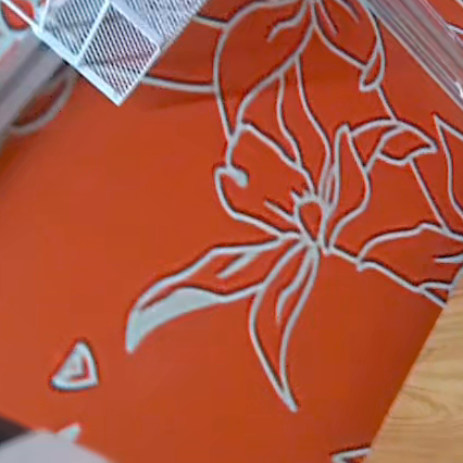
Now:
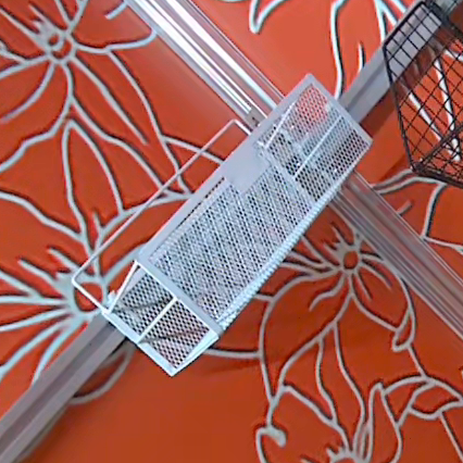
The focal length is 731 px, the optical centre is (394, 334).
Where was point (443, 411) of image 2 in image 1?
[414, 157]
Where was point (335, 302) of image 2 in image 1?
[296, 33]
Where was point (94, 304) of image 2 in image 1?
[24, 22]
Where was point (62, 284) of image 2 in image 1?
out of view
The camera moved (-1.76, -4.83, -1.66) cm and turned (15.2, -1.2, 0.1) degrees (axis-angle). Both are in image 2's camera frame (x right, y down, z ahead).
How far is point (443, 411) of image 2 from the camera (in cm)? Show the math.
Same point in image 1: (414, 157)
Lens distortion: small, but non-square pixels can throw off triangulation
Estimated depth: about 84.7 cm
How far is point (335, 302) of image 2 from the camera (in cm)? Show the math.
Same point in image 1: (296, 33)
Lens distortion: small, but non-square pixels can throw off triangulation
Estimated depth: about 81.4 cm
